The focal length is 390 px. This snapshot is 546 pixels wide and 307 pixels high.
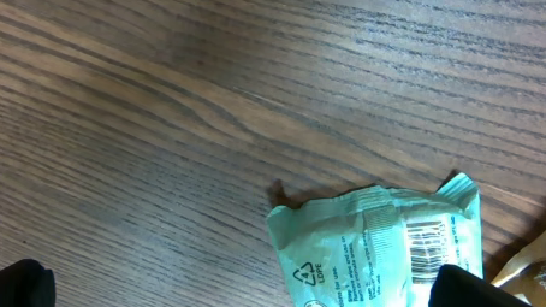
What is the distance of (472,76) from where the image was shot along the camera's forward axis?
155 millimetres

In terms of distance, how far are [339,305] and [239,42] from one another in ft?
0.36

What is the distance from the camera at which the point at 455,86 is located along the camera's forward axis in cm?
15.7

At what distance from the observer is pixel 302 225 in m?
0.16

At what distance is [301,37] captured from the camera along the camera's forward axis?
0.498 ft

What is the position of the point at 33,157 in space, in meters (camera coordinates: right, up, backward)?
(-0.110, -0.002, -0.168)

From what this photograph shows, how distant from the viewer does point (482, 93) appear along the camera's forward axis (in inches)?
6.18

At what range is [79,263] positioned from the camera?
18.4cm

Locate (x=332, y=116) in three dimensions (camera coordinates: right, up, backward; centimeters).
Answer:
(2.4, 1.5, -16.1)

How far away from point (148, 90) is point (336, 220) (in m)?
0.09

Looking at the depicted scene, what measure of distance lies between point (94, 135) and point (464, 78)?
0.502 ft

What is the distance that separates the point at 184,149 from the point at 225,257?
54 millimetres

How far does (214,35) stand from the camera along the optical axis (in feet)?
0.50

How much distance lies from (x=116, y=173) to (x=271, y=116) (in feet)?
0.24

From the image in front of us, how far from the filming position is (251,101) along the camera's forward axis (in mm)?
159

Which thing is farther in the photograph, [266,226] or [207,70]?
[266,226]

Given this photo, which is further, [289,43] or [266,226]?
[266,226]

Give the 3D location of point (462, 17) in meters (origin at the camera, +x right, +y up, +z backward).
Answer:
(0.069, 0.050, -0.149)

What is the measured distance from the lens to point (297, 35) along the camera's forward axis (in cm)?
15.1

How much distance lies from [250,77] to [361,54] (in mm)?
44
